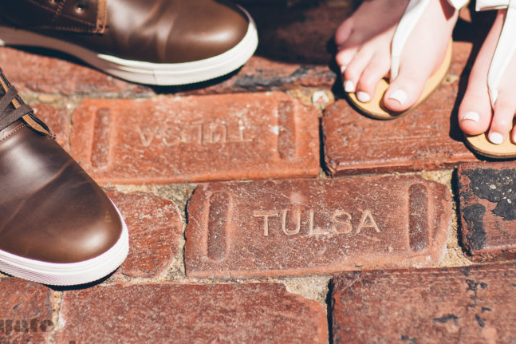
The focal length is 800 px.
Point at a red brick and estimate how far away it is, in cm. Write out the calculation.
Position in the image: (314, 227)
Endpoints: (187, 234), (449, 217)
Size in the image = √((449 - 187)² + (234 - 217)²) = 263 px
Physical size ≈ 19.8 cm
Depth = focal length · physical size / size in the image = 800 · 19.8 / 263 = 60.2 cm
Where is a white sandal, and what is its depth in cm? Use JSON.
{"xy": [513, 29], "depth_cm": 64.0}
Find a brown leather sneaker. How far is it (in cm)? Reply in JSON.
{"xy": [100, 9], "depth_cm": 66.6}
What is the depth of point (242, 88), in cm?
68.7
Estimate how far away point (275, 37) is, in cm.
71.6
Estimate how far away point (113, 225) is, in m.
0.59
